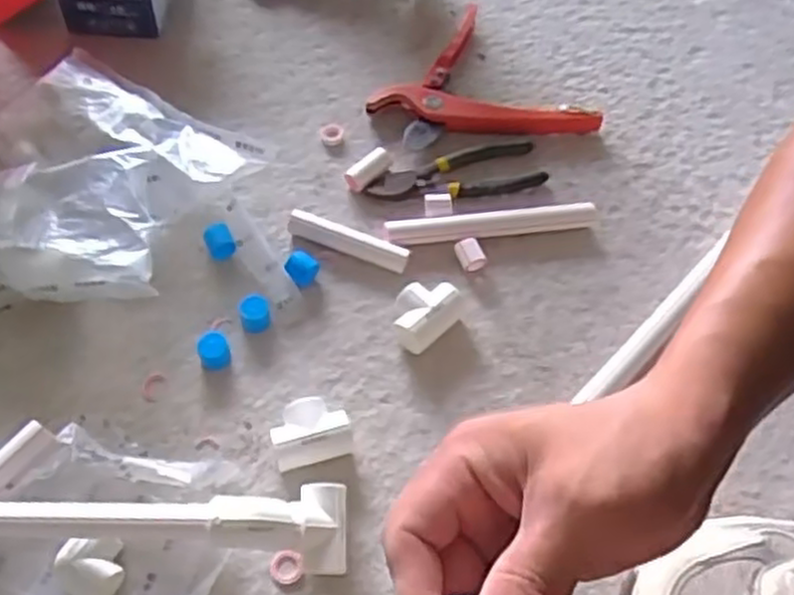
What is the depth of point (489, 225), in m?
0.626
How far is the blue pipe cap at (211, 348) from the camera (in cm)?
57.0
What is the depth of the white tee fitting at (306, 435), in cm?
52.8
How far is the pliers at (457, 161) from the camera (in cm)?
66.8
